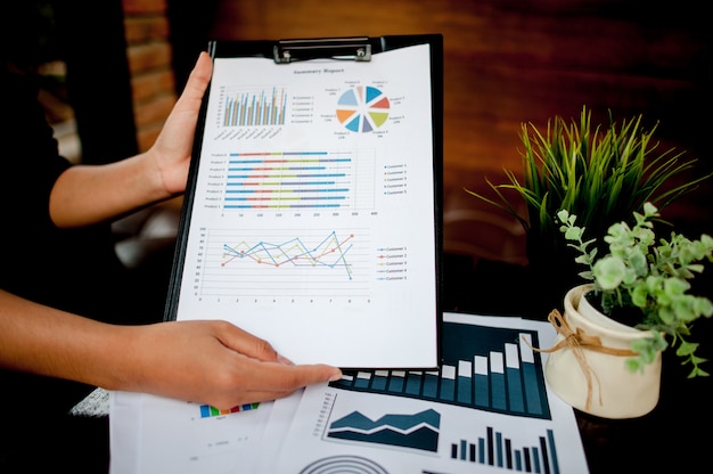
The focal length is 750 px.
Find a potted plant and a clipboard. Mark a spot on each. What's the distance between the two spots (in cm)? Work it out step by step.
Potted plant: pixel (584, 189), depth ≈ 67.7 cm
Clipboard: pixel (319, 198), depth ≈ 70.0 cm
Gap across the image ≈ 24.1 cm
Depth gap = 70.0 - 67.7 = 2.3 cm
Straight-line distance = sqrt(gap across the image^2 + depth gap^2) = sqrt(24.1^2 + 2.3^2) = 24.2 cm
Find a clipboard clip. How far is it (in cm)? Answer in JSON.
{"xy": [322, 49], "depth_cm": 74.1}
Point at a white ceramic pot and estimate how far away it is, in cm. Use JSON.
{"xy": [600, 365], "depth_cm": 59.7}
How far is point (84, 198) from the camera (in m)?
0.881
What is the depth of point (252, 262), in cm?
68.7
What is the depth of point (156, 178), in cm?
84.8
